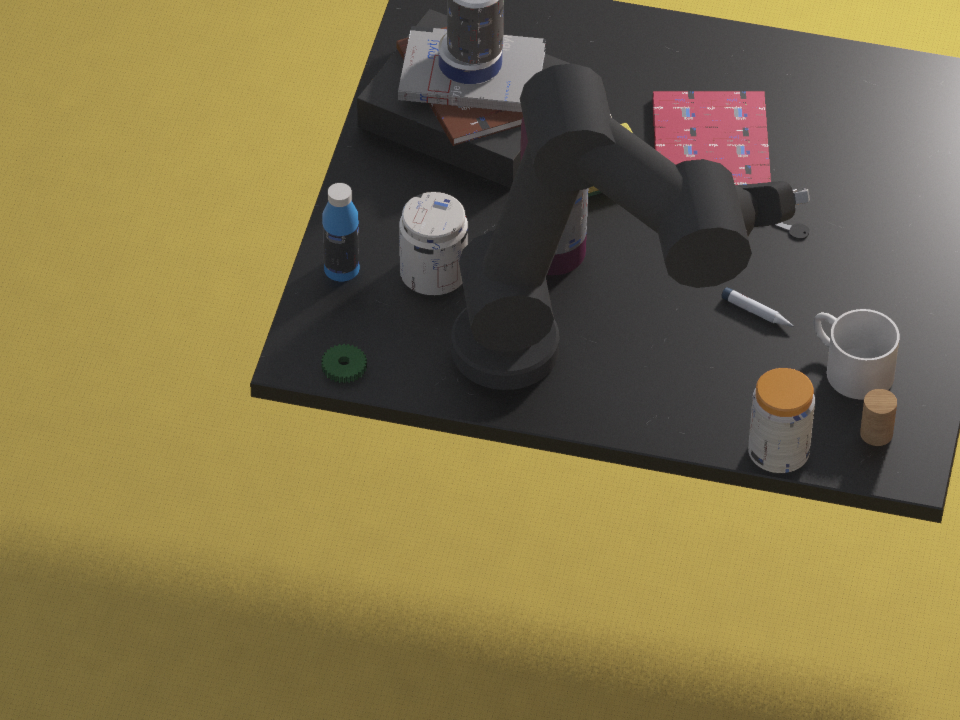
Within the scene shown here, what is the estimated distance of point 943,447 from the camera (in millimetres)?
5040

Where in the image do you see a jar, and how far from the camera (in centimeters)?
(432, 243), 512.8 centimeters

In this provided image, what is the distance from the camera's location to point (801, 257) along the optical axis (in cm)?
525.3

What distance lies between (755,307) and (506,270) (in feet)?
1.243

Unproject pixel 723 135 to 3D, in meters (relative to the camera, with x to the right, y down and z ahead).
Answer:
(0.325, -0.300, 5.378)

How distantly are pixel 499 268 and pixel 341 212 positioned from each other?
26.1 cm

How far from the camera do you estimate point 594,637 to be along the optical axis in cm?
573.2

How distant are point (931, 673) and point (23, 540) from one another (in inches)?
52.05

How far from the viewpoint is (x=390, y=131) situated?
5376 mm

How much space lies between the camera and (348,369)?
16.748ft

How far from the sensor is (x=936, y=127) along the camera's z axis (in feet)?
17.756

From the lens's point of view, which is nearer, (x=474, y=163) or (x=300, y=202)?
(x=474, y=163)

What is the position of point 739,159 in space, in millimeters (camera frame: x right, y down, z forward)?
(345, -266, 5349)

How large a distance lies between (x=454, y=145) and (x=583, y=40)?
0.301m

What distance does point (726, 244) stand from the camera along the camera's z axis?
4.759 meters

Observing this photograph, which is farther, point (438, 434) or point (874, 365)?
point (438, 434)

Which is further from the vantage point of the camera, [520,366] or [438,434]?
[438,434]

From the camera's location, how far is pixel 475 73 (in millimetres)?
5318

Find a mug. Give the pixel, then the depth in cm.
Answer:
(860, 351), 513.9 cm
